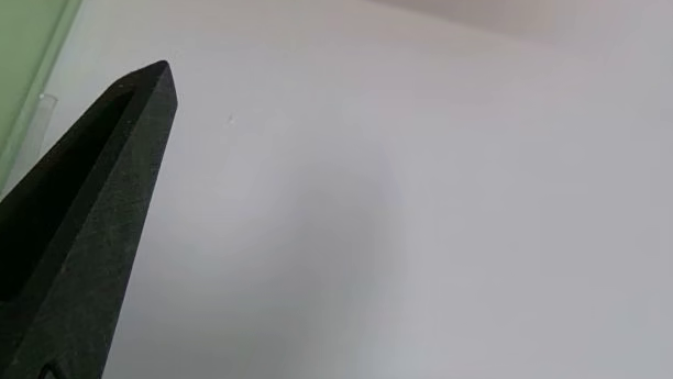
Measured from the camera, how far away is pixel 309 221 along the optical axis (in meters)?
0.266

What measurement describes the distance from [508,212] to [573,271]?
3.4cm

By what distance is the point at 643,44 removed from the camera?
345mm

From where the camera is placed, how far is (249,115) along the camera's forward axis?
0.279 meters

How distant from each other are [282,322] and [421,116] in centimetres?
10.4

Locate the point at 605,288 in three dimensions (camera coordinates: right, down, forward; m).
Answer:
(0.107, 0.039, 0.281)

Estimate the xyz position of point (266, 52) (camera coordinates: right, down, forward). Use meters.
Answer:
(-0.029, -0.057, 0.294)

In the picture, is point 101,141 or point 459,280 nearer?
point 101,141

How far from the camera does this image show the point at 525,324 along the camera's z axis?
0.267 meters

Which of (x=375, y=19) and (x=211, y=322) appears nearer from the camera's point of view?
(x=211, y=322)

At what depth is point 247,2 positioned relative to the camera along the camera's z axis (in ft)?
0.990

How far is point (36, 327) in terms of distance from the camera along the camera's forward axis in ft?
0.246

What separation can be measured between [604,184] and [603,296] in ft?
0.168

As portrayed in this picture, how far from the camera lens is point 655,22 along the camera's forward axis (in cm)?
35.5

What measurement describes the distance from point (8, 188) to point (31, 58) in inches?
2.04

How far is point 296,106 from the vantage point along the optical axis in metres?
0.286

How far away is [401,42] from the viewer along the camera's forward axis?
31.1cm

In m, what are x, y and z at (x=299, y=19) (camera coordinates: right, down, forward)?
(-0.016, -0.074, 0.304)

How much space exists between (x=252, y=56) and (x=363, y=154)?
2.40 inches

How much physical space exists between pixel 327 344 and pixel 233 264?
0.042 metres

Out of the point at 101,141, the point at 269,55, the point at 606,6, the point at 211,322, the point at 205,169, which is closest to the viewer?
the point at 101,141

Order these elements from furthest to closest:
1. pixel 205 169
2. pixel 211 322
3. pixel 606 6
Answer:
pixel 606 6, pixel 205 169, pixel 211 322
